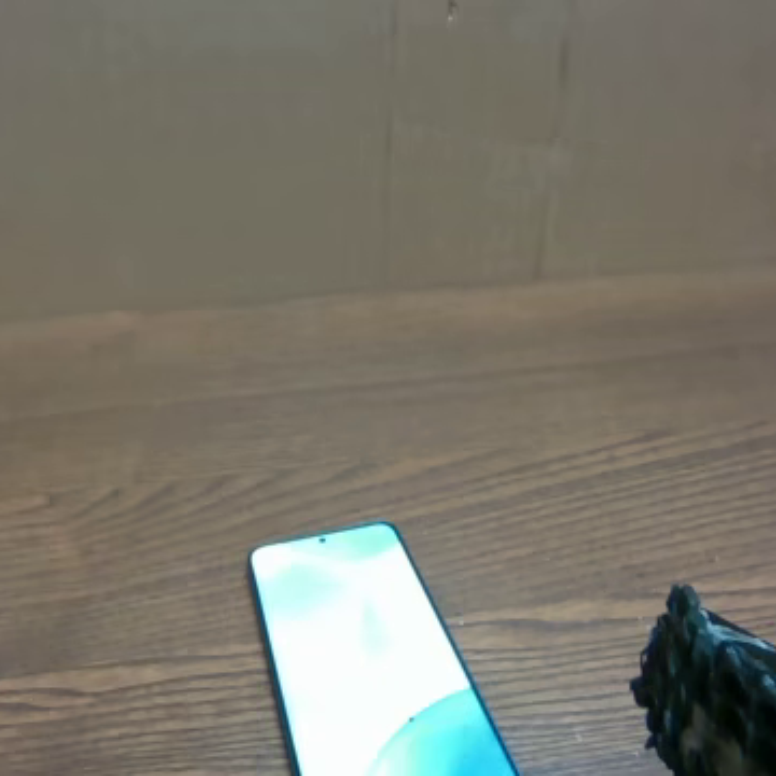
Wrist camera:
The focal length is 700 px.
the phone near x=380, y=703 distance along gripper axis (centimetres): 11.7
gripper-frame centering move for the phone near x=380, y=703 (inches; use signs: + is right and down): (0.8, 6.1)
